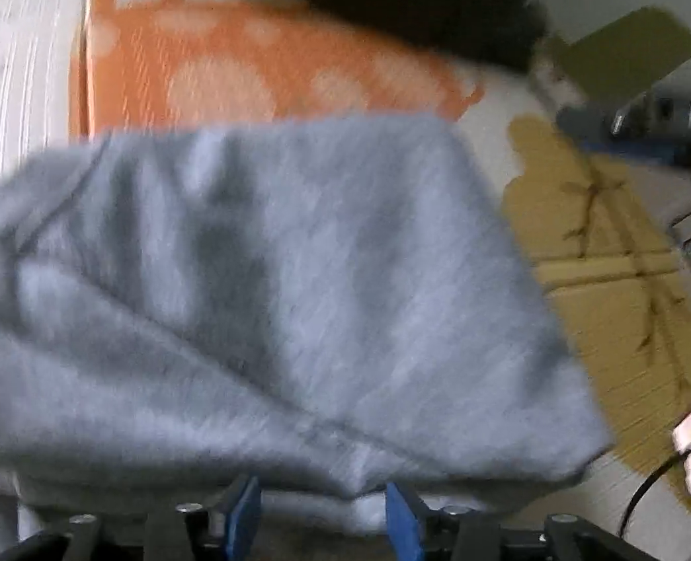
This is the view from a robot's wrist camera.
What is the true 3D distance from the spot at pixel (678, 520) to the spot at pixel (131, 78)?

55.2 cm

How far away from the viewer does the spot at pixel (573, 446) sit?

16.1 cm

Of the two, the spot at pixel (640, 69) and the spot at pixel (678, 520), which one is farther back?

The spot at pixel (640, 69)

From the camera, how far is the spot at pixel (70, 88)?

29.5 cm

what is distance of the spot at pixel (576, 560) to the camera

6.9 cm

Now determine: the spot at pixel (131, 78) or the spot at pixel (516, 0), which is farther from the camera?

The spot at pixel (516, 0)

How far off is the spot at pixel (516, 0) from the spot at pixel (640, 69)?

94.8 cm

